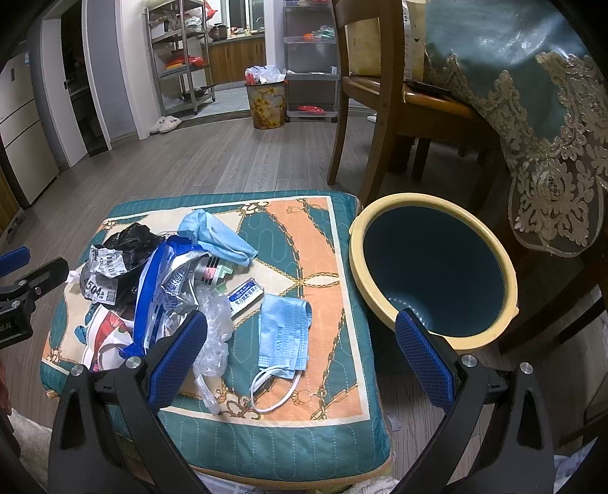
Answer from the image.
Q: Depth to the spot at 445,213, please.
A: 339 millimeters
Q: Depth to the blue face mask at 283,334, please.
A: 215 millimeters
Q: Depth to the yellow-rimmed bin at 433,266, please.
A: 403 millimeters
